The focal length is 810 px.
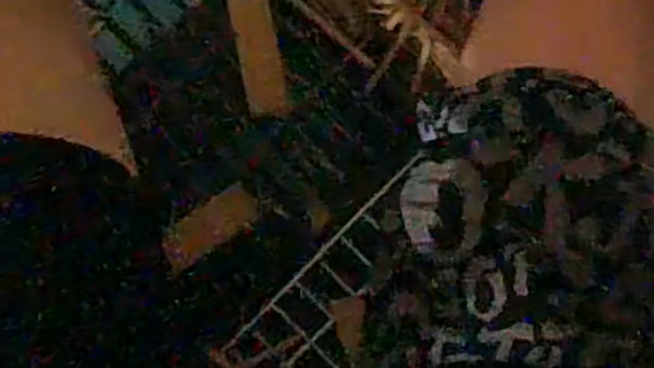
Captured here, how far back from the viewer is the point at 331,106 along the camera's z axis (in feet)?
2.89

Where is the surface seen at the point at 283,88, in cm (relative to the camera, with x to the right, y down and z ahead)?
(-4.7, -10.5, 90.4)

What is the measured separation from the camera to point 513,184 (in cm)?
55.0

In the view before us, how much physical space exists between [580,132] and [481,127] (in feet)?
0.23

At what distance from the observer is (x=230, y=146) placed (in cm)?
90.9

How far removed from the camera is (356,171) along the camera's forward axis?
0.87 meters

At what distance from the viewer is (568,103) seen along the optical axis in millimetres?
552

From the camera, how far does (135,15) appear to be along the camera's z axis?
913 millimetres

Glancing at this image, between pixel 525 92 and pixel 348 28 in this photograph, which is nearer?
pixel 525 92

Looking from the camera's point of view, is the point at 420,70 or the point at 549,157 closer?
the point at 549,157

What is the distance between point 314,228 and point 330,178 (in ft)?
0.18

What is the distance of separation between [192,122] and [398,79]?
0.23 meters

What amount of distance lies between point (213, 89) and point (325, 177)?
0.524 ft

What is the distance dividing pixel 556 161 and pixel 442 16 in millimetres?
337

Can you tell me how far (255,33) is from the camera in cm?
90.2

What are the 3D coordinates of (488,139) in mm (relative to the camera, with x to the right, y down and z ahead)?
(114, -32, 563)

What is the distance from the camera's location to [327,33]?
87.9cm

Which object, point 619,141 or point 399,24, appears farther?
point 399,24

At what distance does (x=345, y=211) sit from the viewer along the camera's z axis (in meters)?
0.86

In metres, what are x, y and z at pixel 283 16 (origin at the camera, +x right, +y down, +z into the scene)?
(-0.046, -0.182, 0.892)

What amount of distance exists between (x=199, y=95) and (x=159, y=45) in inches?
2.75
